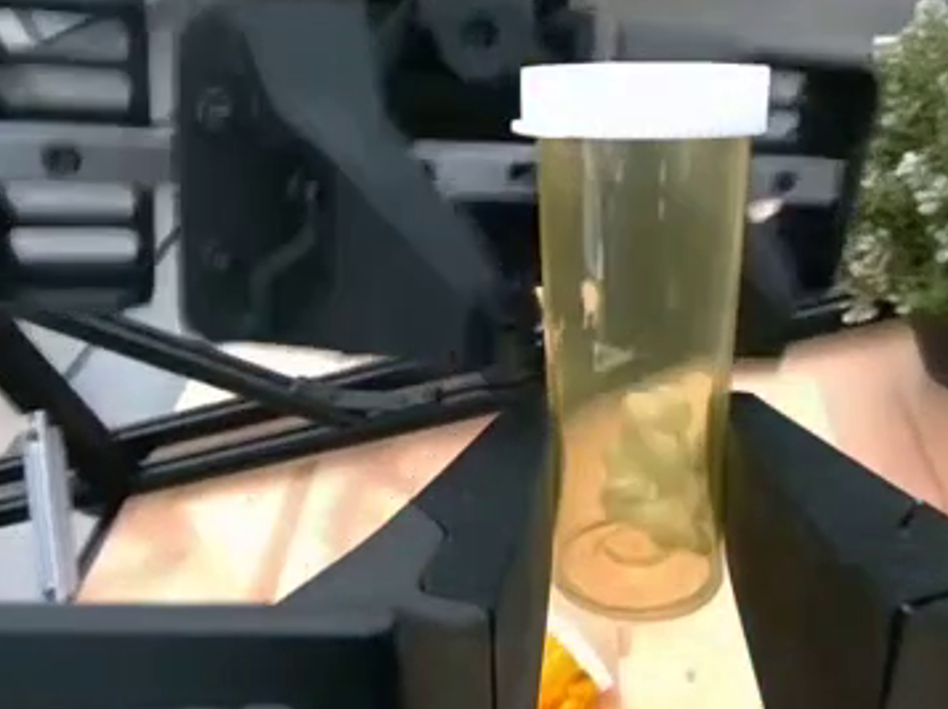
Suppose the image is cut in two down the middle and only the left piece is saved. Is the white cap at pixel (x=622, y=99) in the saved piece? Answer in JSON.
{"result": "no"}

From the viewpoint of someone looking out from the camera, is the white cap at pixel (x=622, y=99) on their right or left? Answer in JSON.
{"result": "right"}

